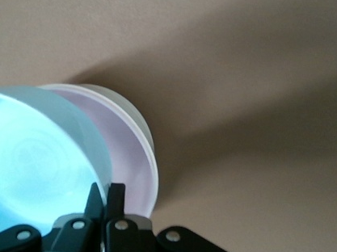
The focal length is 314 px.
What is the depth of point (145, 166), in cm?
22.4
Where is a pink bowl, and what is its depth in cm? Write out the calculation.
Position in the image: (133, 151)
Opposite edges: (82, 85), (156, 198)
Apparent size = √((156 - 82)² + (198 - 85)²) = 135 px
Actual size ≈ 9.6 cm
Distance from the camera = focal length × actual size / apparent size = 314 × 9.6 / 135 = 22.3 cm
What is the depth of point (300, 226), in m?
0.223
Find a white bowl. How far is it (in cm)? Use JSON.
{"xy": [137, 114], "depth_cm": 22.5}
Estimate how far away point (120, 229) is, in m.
0.114
